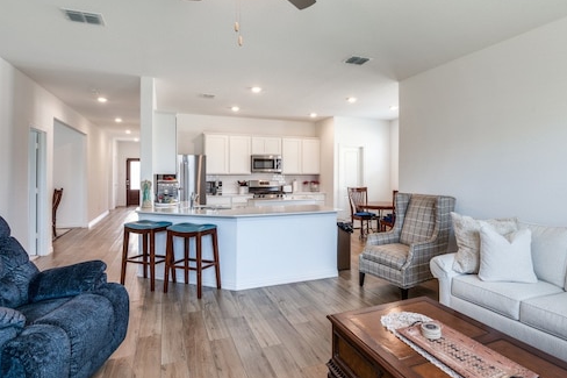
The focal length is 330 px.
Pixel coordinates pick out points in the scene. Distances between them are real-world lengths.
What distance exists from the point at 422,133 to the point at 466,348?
3.30 meters

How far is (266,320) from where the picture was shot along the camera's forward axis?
9.96 feet

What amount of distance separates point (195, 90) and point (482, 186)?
4.32m

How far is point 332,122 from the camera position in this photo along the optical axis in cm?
742

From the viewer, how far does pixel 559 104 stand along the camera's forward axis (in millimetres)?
2739

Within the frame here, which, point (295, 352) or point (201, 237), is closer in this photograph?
point (295, 352)

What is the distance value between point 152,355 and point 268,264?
1704 millimetres

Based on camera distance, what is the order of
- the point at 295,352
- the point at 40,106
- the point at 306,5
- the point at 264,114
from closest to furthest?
the point at 306,5, the point at 295,352, the point at 40,106, the point at 264,114

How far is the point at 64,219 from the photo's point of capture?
833 centimetres

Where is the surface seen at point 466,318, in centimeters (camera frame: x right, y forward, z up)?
(110, 192, -77)

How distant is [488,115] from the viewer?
3.40 metres

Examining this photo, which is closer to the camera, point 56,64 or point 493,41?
point 493,41

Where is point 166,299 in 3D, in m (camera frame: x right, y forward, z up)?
(-1.20, 3.65, -1.15)

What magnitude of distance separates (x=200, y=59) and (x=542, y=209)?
3.94 m

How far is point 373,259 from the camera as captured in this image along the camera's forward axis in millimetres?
3599

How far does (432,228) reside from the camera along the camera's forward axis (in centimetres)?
359

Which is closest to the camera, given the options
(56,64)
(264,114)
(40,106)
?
(56,64)

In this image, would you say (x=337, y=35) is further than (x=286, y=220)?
No

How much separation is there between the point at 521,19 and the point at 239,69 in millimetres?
3069

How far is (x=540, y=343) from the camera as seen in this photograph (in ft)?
6.54

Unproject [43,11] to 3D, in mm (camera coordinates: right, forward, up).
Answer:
(-1957, 2944, 1466)

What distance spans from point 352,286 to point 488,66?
9.34 ft

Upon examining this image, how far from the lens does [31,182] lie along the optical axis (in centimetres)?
568
